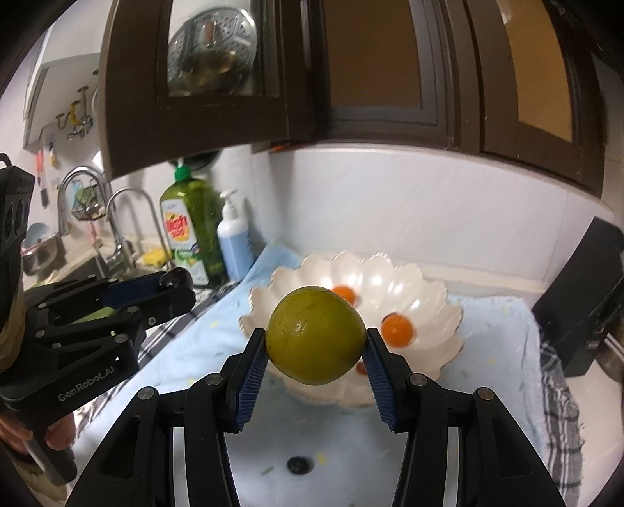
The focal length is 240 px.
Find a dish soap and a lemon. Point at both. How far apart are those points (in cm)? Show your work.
Dish soap: pixel (189, 204), depth ≈ 37.0 cm
Lemon: pixel (315, 333), depth ≈ 9.7 cm
Difference in the image plane ≈ 26.0 cm
Depth difference = 37.0 - 9.7 = 27.3 cm
Total distance = sqrt(difference in the image plane^2 + depth difference^2) = sqrt(26.0^2 + 27.3^2) = 37.7 cm
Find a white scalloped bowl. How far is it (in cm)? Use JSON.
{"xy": [384, 288], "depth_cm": 38.3}
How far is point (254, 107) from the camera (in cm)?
26.9
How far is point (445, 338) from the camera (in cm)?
25.3
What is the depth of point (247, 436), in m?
0.207
